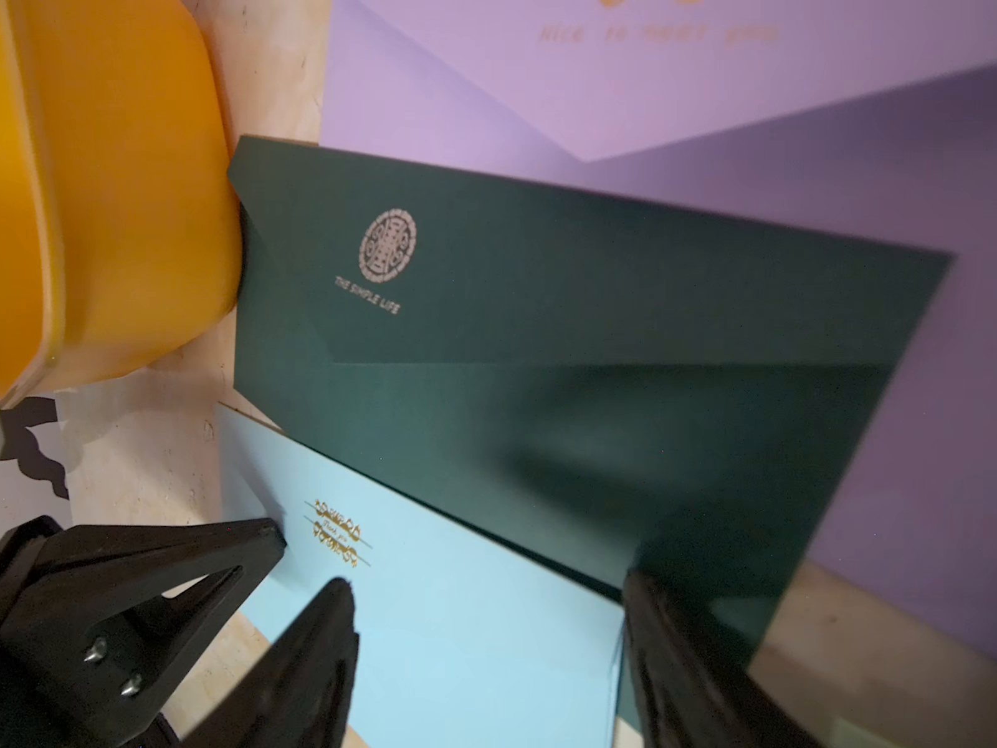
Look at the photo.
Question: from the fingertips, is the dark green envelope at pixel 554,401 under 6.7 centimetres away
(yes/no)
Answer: yes

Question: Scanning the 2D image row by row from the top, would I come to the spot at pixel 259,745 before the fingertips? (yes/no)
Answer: no

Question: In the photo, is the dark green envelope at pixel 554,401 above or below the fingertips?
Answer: above

